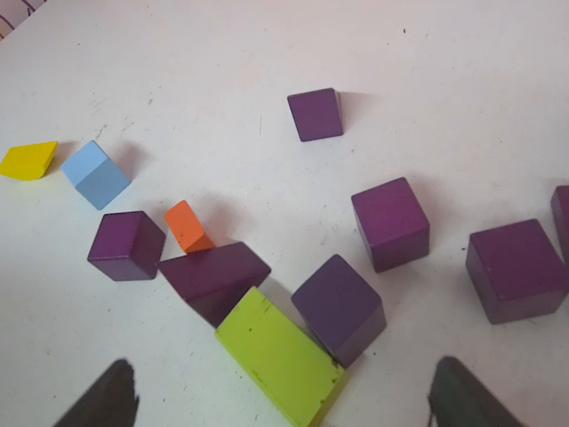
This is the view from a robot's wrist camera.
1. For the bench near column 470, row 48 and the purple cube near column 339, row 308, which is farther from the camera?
The bench.
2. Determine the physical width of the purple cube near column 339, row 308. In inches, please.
Approx. 1.5 in.
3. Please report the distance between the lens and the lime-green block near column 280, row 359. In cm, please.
Approx. 18.4 cm.
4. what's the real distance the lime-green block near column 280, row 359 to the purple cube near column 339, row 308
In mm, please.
Approx. 37 mm.
